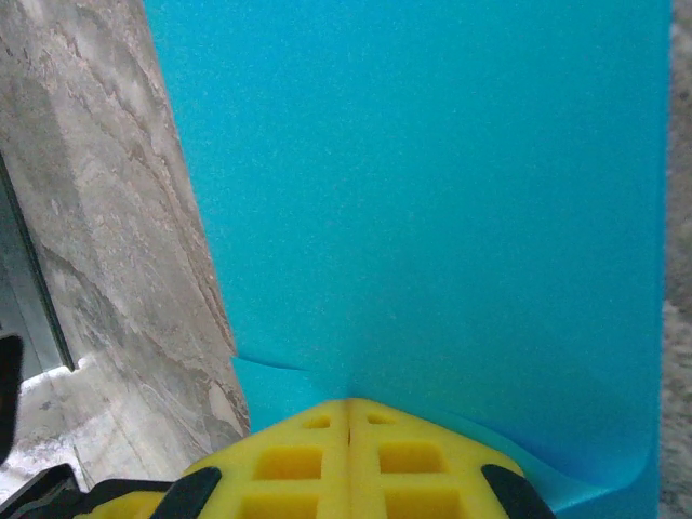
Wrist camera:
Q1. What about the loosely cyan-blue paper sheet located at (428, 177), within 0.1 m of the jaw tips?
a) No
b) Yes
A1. b) Yes

